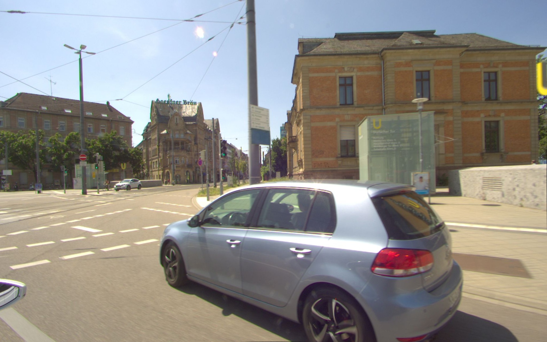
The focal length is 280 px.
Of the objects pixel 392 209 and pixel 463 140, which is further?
pixel 463 140

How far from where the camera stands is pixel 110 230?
8104 millimetres

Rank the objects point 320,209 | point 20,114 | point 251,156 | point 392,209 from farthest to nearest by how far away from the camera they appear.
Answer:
point 20,114
point 251,156
point 320,209
point 392,209

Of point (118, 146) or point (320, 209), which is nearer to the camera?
point (320, 209)

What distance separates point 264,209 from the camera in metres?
2.84

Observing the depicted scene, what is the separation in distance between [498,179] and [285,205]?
38.8ft

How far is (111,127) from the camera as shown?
67911mm

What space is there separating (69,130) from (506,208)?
7562 cm

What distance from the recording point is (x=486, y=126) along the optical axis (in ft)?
81.5

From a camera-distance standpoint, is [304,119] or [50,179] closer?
[304,119]

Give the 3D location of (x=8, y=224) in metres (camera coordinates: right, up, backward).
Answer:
(-8.64, -1.50, -9.12)

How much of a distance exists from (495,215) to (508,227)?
185 cm

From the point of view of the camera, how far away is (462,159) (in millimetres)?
23078

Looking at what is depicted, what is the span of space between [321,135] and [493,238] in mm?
18389

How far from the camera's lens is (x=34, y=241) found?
6765 millimetres

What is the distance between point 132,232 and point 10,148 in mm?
58240

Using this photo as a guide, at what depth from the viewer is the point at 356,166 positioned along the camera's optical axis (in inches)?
937

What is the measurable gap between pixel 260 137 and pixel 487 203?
9.25m

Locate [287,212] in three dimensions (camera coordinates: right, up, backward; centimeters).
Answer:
(15, -37, -299)

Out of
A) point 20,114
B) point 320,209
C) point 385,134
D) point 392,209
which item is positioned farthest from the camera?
point 20,114

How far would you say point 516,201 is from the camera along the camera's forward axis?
998 centimetres

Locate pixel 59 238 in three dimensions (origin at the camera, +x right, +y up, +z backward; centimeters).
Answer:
(-539, -151, -705)

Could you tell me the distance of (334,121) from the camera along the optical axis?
2383 centimetres
